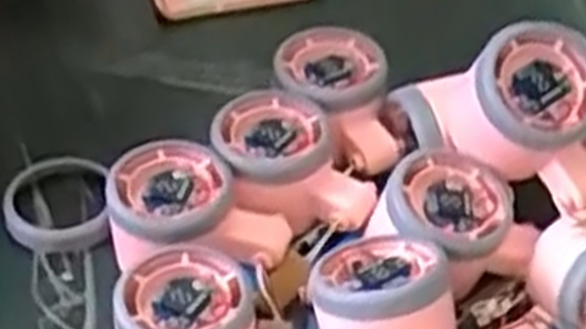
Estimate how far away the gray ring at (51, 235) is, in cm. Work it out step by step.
Endpoints: (1, 205), (105, 205)
True size ≈ 5.3 cm
Size in the image = 105 - 1 = 104 px
Focal length ≈ 1130 px
Depth = focal length × true size / size in the image = 1130 × 5.3 / 104 = 57.6 cm
